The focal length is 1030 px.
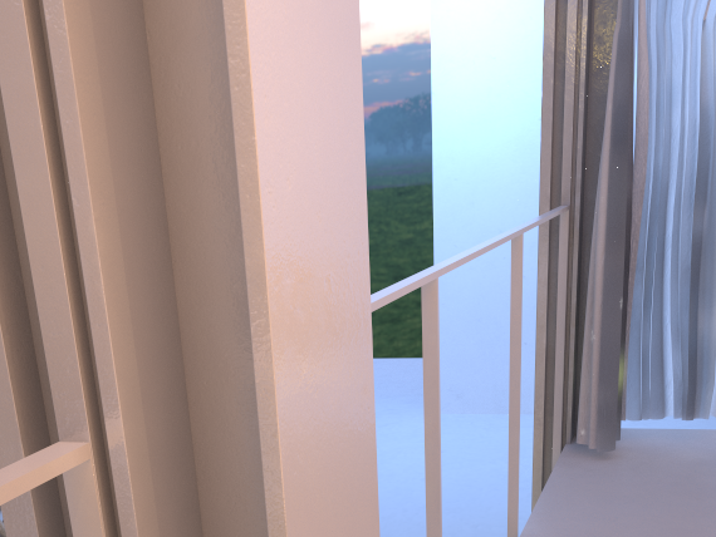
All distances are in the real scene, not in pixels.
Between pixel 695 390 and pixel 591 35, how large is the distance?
71 cm

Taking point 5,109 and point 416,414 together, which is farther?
point 416,414

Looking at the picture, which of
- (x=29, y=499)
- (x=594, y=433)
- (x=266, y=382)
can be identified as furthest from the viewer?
(x=594, y=433)

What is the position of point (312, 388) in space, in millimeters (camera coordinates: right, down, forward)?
(-22, 55, 507)

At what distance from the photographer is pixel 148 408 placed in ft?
1.68

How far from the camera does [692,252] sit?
2.19 metres

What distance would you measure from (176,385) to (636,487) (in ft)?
5.20

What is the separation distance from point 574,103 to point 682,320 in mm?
470

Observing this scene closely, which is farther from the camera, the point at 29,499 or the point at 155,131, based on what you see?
the point at 155,131

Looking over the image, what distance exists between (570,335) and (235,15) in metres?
1.91

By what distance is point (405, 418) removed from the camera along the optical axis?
8775mm

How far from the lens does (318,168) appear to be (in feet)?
1.72

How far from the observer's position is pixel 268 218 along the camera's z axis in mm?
461

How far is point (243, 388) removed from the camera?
544 mm

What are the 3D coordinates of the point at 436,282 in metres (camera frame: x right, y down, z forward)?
(0.08, 0.02, 1.18)

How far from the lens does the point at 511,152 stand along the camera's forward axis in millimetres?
8531

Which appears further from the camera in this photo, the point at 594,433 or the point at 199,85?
the point at 594,433

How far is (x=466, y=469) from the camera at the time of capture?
7138mm

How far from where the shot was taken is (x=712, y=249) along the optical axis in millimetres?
2184

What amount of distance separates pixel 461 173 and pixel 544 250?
6.42 metres

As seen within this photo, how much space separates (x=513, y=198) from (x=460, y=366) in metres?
1.32

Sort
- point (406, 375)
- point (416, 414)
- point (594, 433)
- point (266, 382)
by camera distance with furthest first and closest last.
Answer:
point (406, 375)
point (416, 414)
point (594, 433)
point (266, 382)

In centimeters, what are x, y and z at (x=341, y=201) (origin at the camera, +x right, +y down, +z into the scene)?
(-1, -3, 55)
